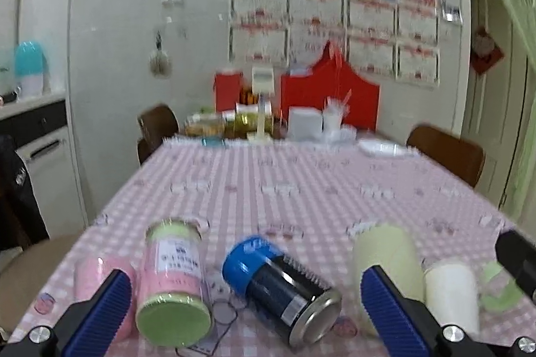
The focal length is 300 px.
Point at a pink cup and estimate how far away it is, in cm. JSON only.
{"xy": [91, 269], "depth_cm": 25.3}
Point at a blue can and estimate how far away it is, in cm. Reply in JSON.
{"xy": [292, 298], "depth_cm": 23.7}
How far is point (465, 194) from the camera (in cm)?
59.4
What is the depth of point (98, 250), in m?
0.378
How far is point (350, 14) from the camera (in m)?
1.195
